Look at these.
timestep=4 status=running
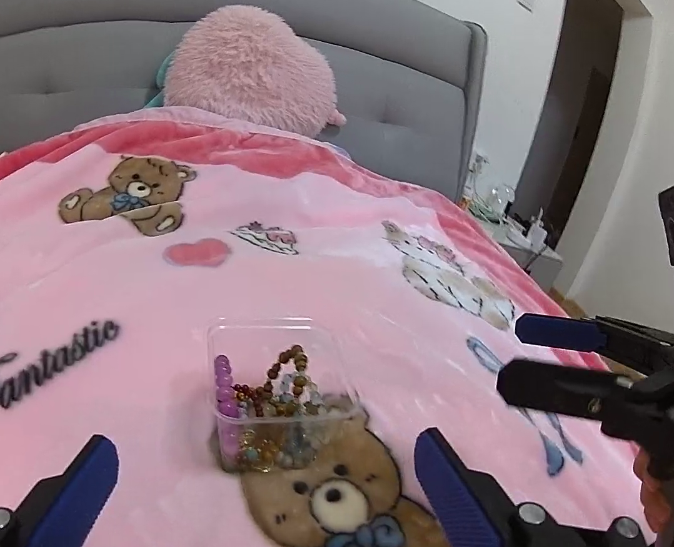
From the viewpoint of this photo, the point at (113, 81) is 725 mm away.
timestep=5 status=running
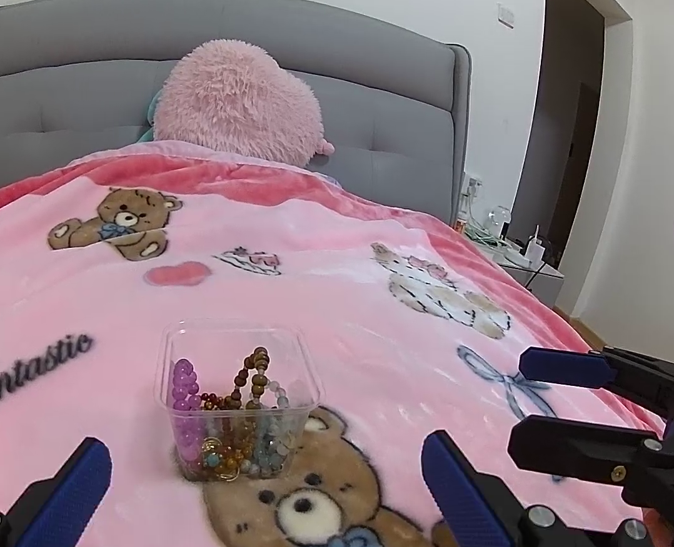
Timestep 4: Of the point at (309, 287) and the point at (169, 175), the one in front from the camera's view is the point at (309, 287).
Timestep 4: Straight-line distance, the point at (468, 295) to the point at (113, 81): 881 mm.
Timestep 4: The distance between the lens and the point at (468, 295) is 560 mm.
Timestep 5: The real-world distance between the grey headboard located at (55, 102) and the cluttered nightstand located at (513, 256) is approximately 1429 mm.
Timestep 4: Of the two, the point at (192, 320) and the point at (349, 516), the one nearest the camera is the point at (349, 516).
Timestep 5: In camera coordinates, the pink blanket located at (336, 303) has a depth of 449 mm.
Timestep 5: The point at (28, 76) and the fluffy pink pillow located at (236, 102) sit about 617 mm from each other.
